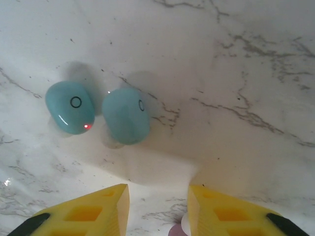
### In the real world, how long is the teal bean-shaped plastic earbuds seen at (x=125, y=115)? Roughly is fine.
Around 0.02 metres, longest side.

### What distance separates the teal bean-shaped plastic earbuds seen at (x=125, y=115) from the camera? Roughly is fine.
That's 0.06 metres.

